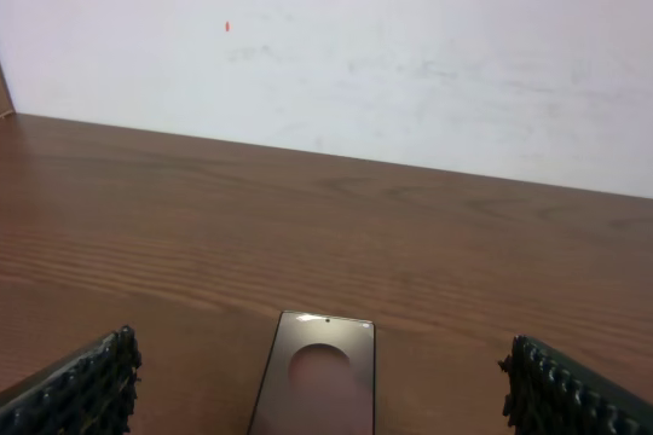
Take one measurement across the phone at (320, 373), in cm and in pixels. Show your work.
Actual span ≈ 7.8 cm
Edge pixels: (264, 372), (373, 374)
Apparent span = sqrt((373 - 264)^2 + (374 - 372)^2) = 109 px
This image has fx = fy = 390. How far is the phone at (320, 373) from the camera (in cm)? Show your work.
Depth = focal length * actual span / apparent span = 390 * 7.8 / 109 = 27.9 cm
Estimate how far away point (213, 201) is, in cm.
46.0
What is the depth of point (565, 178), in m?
0.625
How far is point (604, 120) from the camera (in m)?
0.575
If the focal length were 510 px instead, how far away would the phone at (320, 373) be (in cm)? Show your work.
Depth = focal length * actual span / apparent span = 510 * 7.8 / 109 = 36.5 cm
